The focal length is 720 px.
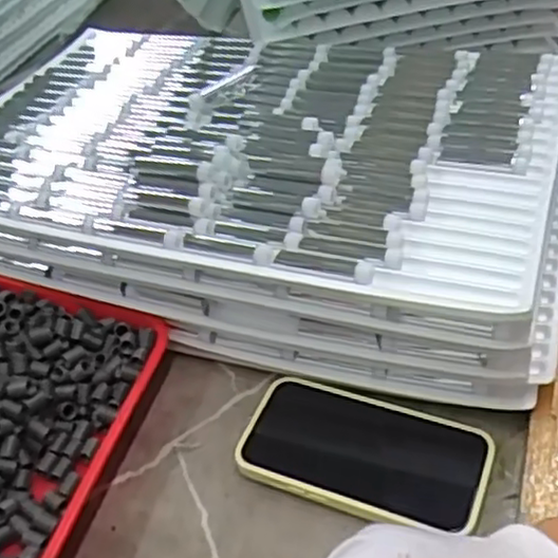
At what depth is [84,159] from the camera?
56.3cm

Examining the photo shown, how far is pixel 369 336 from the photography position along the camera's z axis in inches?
18.26

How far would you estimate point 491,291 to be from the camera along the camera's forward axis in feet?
1.376

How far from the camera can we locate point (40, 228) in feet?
1.679

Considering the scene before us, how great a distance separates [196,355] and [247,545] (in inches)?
5.88

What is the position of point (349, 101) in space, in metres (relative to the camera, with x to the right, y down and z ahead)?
(0.059, -0.147, 0.596)

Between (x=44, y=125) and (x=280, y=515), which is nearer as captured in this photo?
(x=280, y=515)

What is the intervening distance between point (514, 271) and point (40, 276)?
341 mm

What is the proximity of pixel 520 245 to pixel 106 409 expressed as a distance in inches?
11.47

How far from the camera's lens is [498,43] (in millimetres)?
754

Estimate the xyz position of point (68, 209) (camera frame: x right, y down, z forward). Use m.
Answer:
(-0.149, -0.049, 0.512)

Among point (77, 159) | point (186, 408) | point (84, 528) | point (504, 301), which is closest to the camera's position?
point (504, 301)

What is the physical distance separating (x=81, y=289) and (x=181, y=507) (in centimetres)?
18.1

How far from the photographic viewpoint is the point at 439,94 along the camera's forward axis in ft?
1.901

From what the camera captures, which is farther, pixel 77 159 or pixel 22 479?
pixel 77 159

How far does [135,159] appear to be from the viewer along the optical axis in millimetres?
549

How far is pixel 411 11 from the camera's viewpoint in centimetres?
71.6

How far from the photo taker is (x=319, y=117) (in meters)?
0.570

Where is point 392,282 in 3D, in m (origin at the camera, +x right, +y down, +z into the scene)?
(0.067, 0.002, 0.430)

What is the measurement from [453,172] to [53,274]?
306 millimetres

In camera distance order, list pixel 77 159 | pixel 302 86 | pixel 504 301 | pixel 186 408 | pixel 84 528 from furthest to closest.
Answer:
pixel 302 86
pixel 77 159
pixel 186 408
pixel 84 528
pixel 504 301

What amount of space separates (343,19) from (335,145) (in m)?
0.232

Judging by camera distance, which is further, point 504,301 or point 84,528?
point 84,528
